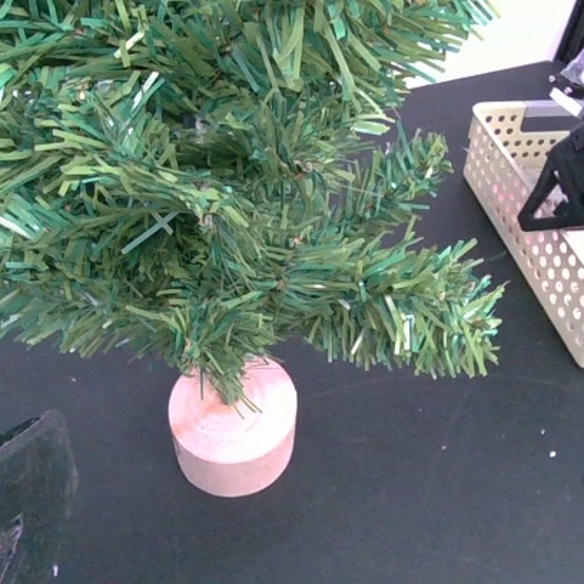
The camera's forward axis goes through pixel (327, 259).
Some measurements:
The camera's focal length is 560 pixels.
To reach the tree, what x, y, z offset in inches should be added to the fingertip position? Axes are the camera's: x right, y up, z forward.
-2.3, 3.1, 2.6
